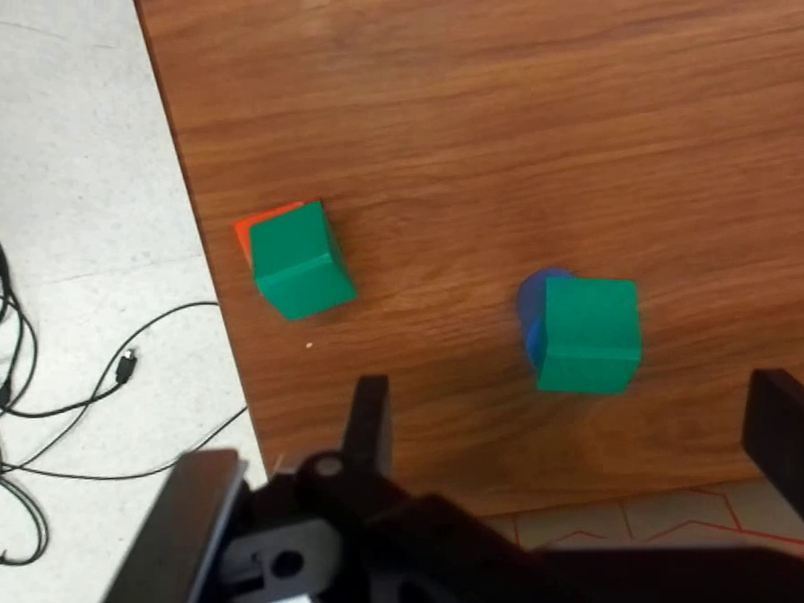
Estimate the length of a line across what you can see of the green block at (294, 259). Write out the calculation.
Physical size ≈ 4.1 cm
Edge pixels: (278, 216), (316, 313)
Apparent size = √((316 − 278)² + (313 − 216)²) = 104 px
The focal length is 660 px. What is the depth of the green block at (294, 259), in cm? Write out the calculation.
Distance from the camera = focal length × physical size ÷ apparent size = 660 × 4.1 ÷ 104 = 26.0 cm
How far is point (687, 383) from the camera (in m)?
0.307
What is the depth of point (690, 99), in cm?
27.2
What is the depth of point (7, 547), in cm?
125.9
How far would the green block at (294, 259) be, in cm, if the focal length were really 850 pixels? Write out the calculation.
Distance from the camera = focal length × physical size ÷ apparent size = 850 × 4.1 ÷ 104 = 33.5 cm
